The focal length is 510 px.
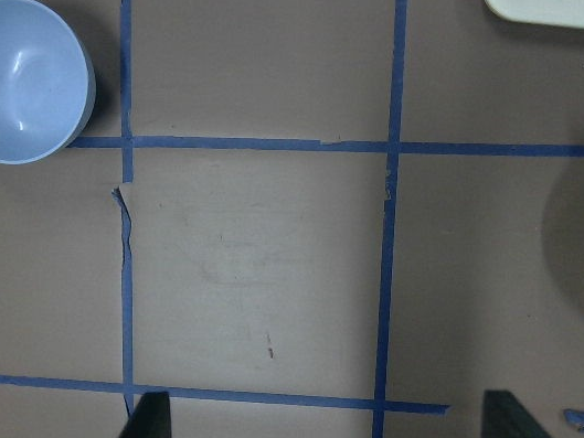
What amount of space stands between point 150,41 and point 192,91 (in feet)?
0.187

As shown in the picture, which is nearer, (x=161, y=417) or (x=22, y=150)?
(x=161, y=417)

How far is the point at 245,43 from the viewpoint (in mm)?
447

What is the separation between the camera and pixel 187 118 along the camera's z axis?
45.7cm

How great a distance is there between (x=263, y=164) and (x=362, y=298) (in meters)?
0.151

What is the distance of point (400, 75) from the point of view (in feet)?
1.449

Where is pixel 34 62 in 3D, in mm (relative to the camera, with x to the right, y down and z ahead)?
(-229, -140, 452)

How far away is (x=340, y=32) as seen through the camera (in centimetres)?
44.1

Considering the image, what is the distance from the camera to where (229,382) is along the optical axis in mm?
484

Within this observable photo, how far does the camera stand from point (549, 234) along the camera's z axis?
449 mm

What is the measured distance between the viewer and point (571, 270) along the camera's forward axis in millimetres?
452

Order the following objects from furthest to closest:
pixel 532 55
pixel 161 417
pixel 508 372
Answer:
1. pixel 508 372
2. pixel 532 55
3. pixel 161 417

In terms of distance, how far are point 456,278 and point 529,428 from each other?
1.140 ft

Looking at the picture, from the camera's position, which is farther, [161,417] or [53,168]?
[53,168]

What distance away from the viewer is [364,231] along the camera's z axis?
459 millimetres

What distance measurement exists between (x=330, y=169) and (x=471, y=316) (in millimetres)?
183

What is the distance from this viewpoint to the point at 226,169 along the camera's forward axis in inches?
18.13

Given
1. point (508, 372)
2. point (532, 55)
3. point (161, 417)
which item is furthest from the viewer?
point (508, 372)

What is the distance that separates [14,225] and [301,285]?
277 millimetres

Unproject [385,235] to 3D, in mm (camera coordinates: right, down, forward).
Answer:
(84, 15, 458)

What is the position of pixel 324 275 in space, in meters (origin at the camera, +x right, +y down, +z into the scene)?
(0.029, 0.051, 0.466)

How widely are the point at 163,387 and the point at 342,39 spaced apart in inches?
14.21
